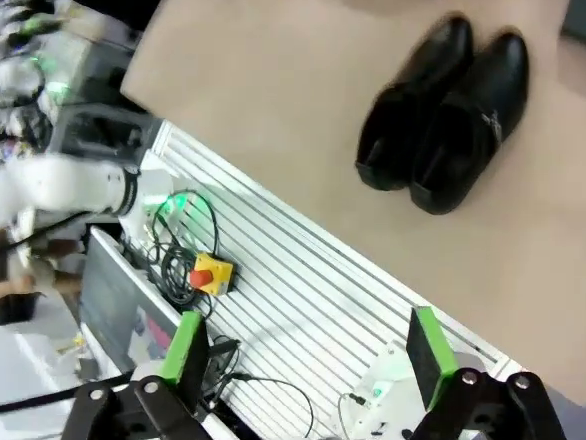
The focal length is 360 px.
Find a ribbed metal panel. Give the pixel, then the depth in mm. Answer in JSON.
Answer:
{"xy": [315, 294], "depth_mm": 684}

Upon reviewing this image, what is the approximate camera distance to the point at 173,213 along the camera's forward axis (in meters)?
0.892

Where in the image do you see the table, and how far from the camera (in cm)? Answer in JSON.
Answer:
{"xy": [255, 84], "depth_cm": 61.6}

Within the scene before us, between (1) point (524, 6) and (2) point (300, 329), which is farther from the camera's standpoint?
(2) point (300, 329)

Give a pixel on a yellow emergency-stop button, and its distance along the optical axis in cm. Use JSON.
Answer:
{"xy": [212, 272], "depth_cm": 75.6}

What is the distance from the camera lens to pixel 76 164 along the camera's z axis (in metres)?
0.669

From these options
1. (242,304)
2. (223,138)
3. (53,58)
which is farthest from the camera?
(53,58)

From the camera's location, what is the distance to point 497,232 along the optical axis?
39.9cm

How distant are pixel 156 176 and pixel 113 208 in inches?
5.62

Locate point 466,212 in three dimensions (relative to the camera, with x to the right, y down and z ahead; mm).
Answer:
(219, -10, 422)

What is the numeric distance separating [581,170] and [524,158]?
0.079m

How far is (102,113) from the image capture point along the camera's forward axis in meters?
1.623

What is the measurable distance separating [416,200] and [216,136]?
1.359ft

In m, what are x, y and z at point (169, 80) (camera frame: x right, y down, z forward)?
(-0.283, -0.320, 0.757)

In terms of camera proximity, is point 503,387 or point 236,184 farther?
point 236,184

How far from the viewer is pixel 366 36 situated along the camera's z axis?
0.505 meters

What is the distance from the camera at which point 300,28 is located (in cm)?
57.1

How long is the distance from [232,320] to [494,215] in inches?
23.67

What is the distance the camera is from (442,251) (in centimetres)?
43.6

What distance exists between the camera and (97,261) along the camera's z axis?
104.3 cm
